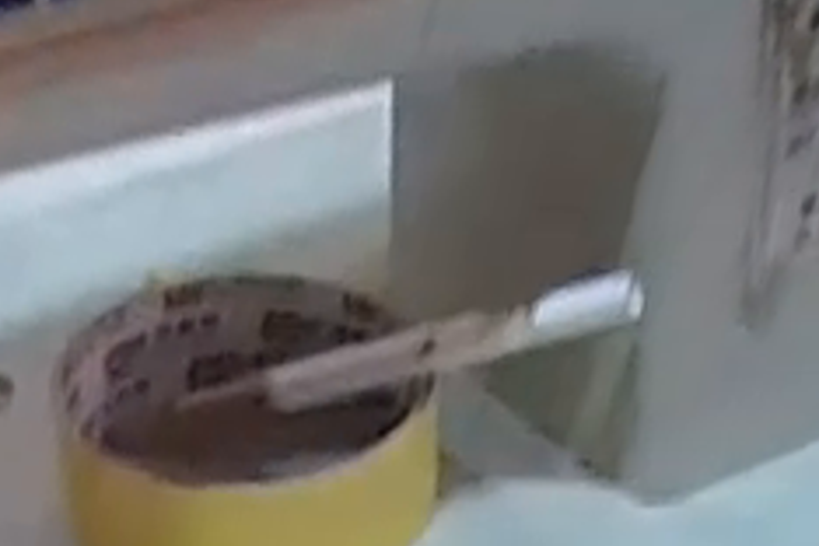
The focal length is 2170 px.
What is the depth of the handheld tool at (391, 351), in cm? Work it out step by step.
Edges: (177, 407), (640, 284)
Actual size parallel to the image plane: about 9.9 cm
Size in the image = sqrt((640 - 177)^2 + (407 - 284)^2) = 479 px
Depth = focal length * actual size / size in the image = 2170 * 9.9 / 479 = 44.8 cm
